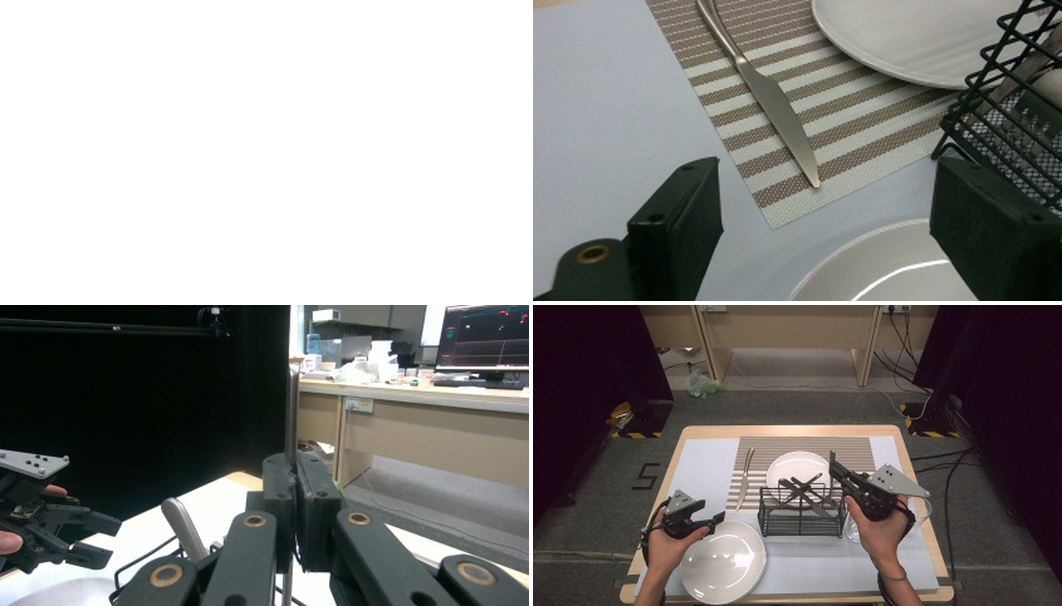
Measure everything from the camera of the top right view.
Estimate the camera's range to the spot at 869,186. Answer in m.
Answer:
Looks like 0.210 m.
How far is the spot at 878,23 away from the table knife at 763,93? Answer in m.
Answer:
About 0.137 m apart.
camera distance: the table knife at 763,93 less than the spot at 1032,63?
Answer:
no
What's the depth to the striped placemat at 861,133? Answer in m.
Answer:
Around 0.235 m.
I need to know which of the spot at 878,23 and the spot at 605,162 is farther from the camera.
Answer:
That would be the spot at 878,23.
